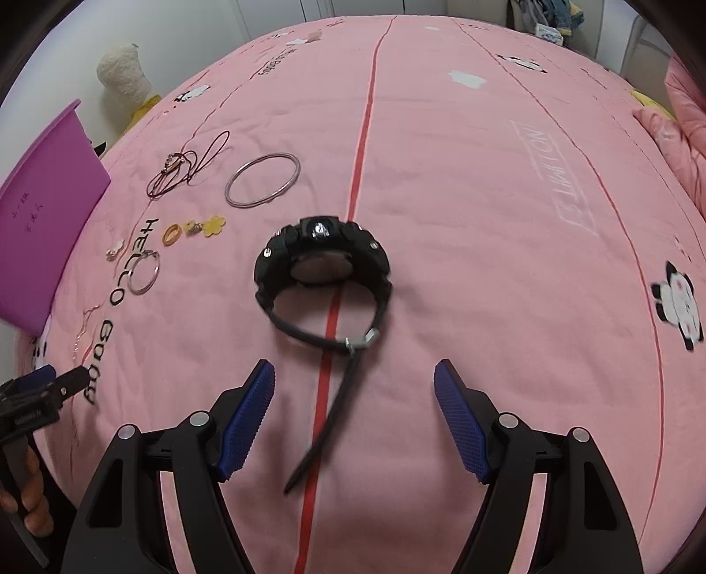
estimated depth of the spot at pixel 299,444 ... 12cm
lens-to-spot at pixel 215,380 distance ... 14cm
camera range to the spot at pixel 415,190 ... 18cm
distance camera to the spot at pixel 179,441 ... 6cm
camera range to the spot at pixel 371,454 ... 12cm
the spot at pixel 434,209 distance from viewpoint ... 17cm
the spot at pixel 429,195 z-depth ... 18cm
